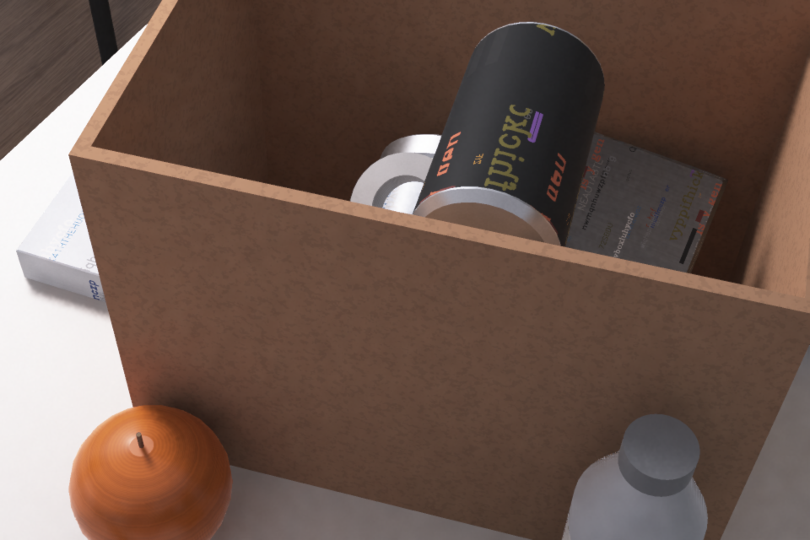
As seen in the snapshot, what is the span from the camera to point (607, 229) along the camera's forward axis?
2.251 feet

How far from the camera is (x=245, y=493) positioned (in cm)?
66.5

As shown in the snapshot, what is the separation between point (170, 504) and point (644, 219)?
28.7cm

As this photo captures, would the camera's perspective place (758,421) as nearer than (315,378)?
Yes

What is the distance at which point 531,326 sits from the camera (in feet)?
1.70

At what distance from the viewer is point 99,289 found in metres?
0.73

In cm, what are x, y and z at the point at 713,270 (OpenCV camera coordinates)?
(18.2, 0.0, 75.0)

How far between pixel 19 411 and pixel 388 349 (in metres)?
0.25

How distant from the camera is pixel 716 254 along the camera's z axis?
29.10 inches

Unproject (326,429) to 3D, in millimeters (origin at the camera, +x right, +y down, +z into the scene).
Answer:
(-38, 78, 622)

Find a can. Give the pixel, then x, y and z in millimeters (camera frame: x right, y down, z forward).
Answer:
[517,135], at (47, -57, 534)

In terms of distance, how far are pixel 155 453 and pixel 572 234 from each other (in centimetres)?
25.3

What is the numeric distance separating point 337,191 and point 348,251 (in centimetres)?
27.5

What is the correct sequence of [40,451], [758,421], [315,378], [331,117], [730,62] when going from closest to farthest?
1. [758,421]
2. [315,378]
3. [730,62]
4. [40,451]
5. [331,117]

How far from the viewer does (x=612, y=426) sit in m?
0.56

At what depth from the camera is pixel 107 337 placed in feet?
2.38

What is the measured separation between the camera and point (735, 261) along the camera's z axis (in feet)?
2.43

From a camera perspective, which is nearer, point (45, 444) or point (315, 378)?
point (315, 378)
